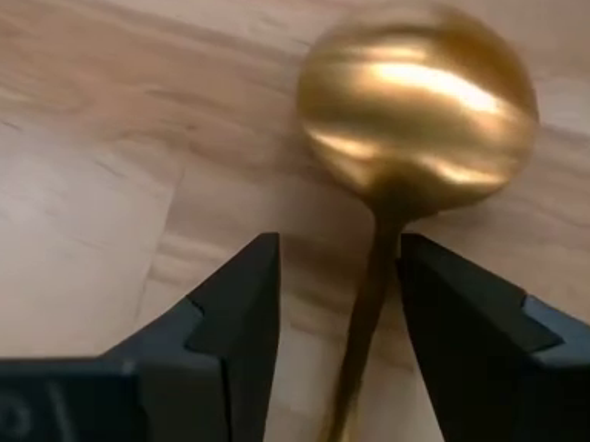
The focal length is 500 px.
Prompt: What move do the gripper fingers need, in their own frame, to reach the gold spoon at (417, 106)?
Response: right: 0.012m, up: 0.032m and back: 0.002m

